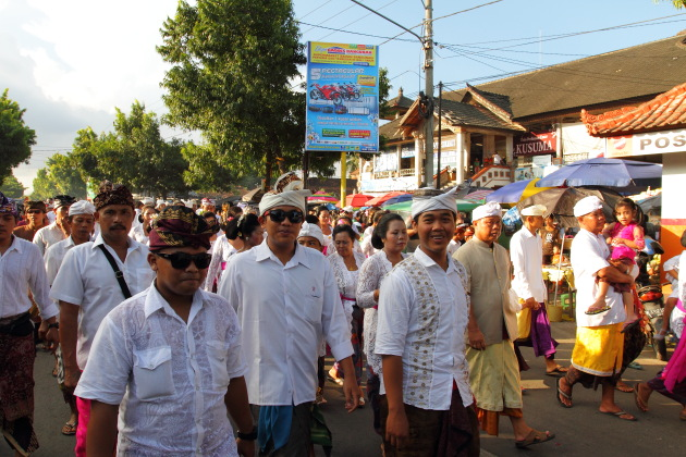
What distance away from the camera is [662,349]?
689 centimetres

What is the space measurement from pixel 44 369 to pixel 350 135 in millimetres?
14048

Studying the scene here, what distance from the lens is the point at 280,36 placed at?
59.0 ft

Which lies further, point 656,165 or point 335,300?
point 656,165

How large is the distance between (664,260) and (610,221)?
116 cm

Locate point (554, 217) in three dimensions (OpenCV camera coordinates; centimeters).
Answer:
(421, -23, 1060)

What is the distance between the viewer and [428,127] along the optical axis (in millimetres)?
14266

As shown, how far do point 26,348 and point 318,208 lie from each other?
6918 millimetres

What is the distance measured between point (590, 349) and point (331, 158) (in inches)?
670

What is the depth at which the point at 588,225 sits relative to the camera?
4961 millimetres

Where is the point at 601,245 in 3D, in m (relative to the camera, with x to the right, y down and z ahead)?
(2.44, 0.16, 5.02)

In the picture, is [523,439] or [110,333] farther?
[523,439]

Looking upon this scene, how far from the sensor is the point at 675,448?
4336 millimetres

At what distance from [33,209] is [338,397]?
219 inches

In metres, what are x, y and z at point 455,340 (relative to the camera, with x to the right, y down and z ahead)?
(0.60, 0.59, 2.83)

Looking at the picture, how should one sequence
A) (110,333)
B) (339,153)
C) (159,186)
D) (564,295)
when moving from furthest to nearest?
1. (159,186)
2. (339,153)
3. (564,295)
4. (110,333)

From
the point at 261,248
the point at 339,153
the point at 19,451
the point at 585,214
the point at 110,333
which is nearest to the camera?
the point at 110,333

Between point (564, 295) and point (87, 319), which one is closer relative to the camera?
point (87, 319)

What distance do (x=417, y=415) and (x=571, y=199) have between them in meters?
8.77

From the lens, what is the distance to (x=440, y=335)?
2789mm

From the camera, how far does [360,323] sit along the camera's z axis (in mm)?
5961

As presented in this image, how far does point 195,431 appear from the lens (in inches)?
79.0

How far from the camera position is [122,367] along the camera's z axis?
6.37 ft
